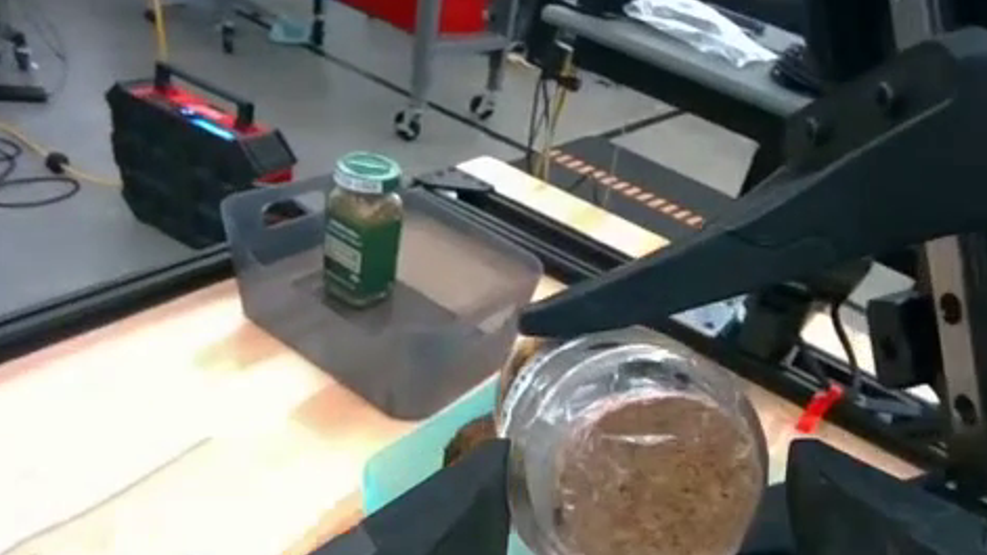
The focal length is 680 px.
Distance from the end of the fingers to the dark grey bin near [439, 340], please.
32.2 cm.

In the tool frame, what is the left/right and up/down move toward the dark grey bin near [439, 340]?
10.4 cm left, then 8.2 cm down.

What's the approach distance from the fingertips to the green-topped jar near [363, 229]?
38.9 cm.

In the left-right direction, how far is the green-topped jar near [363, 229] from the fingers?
17.5 cm left.

